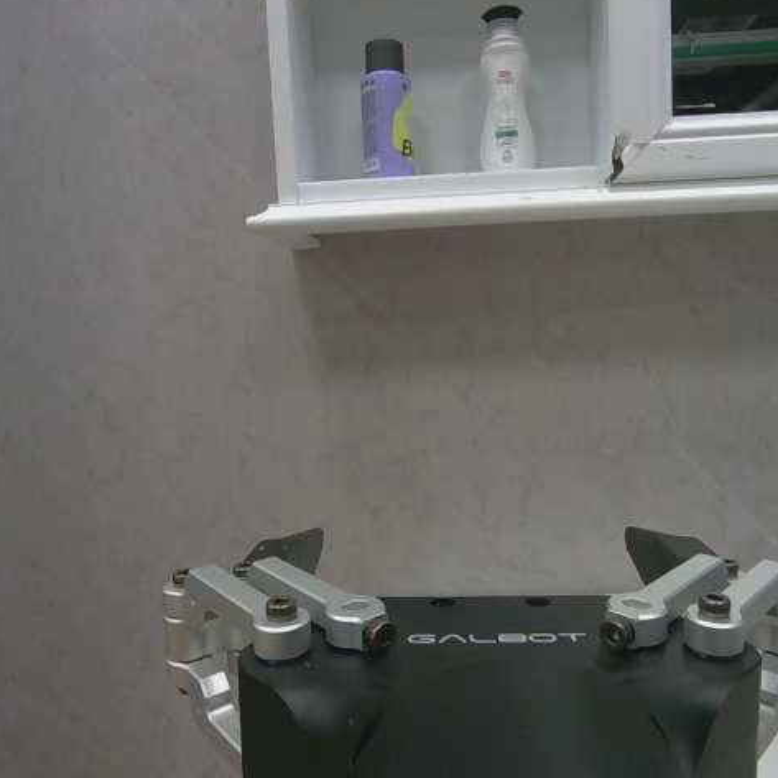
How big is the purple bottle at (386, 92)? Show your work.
True span ≈ 11.8 cm
Edges: (385, 39), (389, 176)
Span in the image = √((389 - 385)² + (176 - 39)²) = 137 px
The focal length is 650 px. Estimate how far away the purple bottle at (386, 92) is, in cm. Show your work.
Depth = focal length · true span / span in the image = 650 · 11.8 / 137 = 56.0 cm
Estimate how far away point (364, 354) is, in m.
0.656
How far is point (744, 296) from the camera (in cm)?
61.7
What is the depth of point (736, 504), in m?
0.640
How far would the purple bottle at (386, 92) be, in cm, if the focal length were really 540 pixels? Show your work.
Depth = focal length · true span / span in the image = 540 · 11.8 / 137 = 46.5 cm
